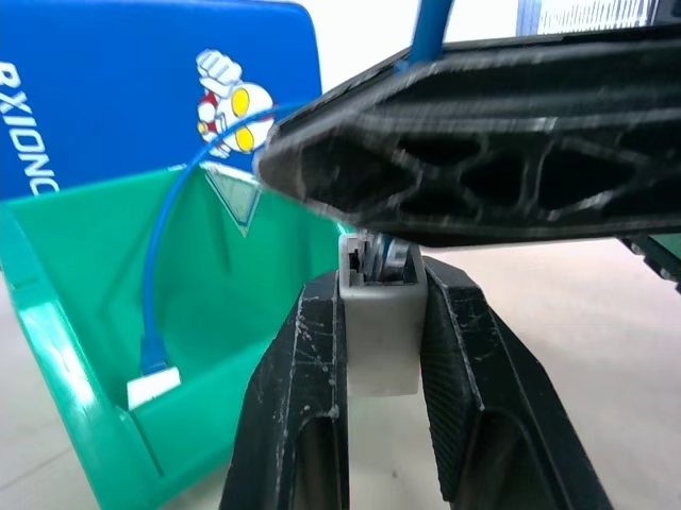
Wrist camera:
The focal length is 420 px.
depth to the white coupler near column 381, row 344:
85 millimeters
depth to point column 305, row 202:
66 millimeters
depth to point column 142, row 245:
235 millimeters
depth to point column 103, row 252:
221 millimeters
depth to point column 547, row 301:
241 millimeters
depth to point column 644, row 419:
157 millimeters
